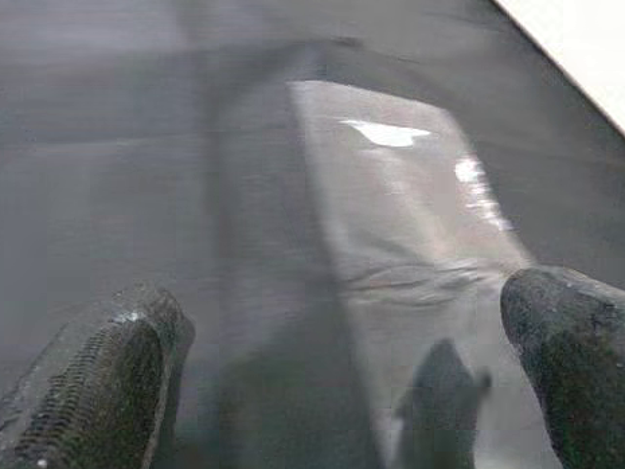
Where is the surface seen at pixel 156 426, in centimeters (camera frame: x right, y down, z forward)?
(-2.5, 3.1, 8.7)

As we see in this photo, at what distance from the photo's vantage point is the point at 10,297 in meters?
0.12

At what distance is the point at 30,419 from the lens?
62mm

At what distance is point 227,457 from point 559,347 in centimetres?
6.4

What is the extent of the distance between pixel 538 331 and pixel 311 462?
5.2cm

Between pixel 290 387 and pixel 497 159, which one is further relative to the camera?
pixel 497 159

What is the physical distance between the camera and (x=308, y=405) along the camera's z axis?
0.12 meters

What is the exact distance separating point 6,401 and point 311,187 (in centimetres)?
11.1

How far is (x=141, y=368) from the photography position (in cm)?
7.9

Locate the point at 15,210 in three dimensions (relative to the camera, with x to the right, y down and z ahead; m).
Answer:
(-0.076, -0.006, 0.138)

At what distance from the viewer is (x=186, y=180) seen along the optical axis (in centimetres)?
15.8

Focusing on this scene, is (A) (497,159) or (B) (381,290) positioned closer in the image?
(B) (381,290)

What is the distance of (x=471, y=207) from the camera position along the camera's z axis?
173 millimetres

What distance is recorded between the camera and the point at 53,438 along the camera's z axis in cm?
6.1

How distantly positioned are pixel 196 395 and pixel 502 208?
116 millimetres

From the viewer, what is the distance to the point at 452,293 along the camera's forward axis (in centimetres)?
14.5
